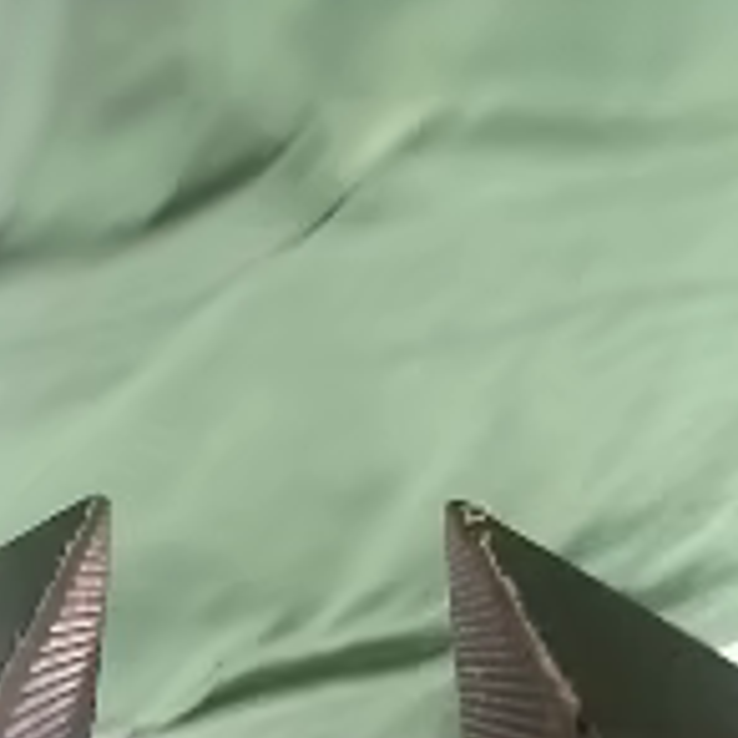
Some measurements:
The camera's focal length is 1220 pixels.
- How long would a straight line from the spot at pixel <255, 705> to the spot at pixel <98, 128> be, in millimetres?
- roughly 213 mm
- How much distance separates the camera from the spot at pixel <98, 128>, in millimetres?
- 232 mm from the camera.
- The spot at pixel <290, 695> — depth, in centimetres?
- Close to 38.4 cm.
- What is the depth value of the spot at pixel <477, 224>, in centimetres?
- Estimated at 29.1 cm.
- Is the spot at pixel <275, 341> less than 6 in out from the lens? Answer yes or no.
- no
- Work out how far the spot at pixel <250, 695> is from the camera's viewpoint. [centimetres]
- About 37.5 cm.
